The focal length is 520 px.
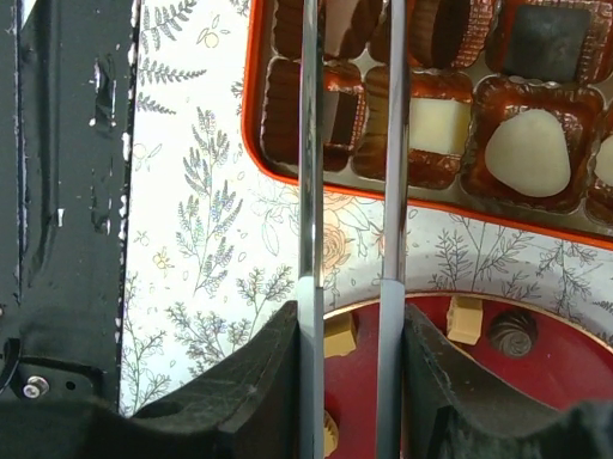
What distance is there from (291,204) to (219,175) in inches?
1.70

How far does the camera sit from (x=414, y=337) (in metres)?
0.109

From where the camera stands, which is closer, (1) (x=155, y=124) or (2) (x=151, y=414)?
(2) (x=151, y=414)

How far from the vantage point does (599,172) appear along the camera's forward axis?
0.173 metres

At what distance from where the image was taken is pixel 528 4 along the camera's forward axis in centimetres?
18.6

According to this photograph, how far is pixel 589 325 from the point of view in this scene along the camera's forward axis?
0.955 ft

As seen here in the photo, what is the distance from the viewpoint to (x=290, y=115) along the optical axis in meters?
0.206

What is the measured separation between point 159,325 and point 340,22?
0.212 m

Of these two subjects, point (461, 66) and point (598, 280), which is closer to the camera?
point (461, 66)

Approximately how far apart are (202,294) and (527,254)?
0.192 metres

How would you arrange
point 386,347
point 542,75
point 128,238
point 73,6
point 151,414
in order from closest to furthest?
1. point 151,414
2. point 386,347
3. point 542,75
4. point 73,6
5. point 128,238

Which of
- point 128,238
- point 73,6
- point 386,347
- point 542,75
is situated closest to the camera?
point 386,347

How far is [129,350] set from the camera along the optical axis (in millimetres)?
333

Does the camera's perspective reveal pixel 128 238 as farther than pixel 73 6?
Yes

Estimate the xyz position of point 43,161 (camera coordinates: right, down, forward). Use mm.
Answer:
(-148, -38, 308)

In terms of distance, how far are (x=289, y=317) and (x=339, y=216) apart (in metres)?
0.172

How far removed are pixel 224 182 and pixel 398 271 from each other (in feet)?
0.624

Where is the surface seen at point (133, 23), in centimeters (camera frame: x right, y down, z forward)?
(-8.9, -10.7, 28.1)

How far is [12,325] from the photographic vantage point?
333mm

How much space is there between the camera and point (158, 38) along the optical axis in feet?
0.925

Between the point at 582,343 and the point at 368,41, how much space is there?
0.211 m

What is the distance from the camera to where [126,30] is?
28.3 centimetres

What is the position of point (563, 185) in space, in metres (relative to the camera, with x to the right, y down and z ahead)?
(0.092, -0.016, 0.178)
